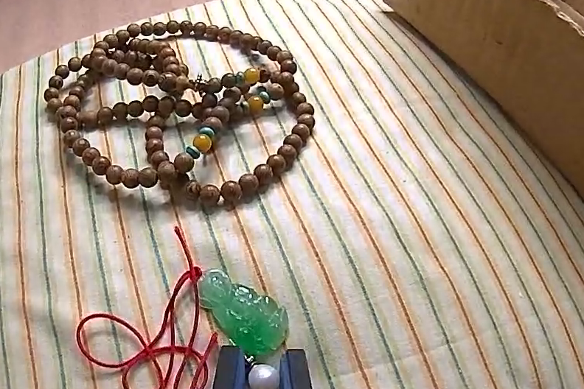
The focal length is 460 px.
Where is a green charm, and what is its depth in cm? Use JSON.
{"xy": [250, 318], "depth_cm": 12.9}
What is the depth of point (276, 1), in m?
0.212
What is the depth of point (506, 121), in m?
0.175
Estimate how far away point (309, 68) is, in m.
0.185
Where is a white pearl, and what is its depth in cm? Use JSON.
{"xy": [262, 379], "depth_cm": 11.8}
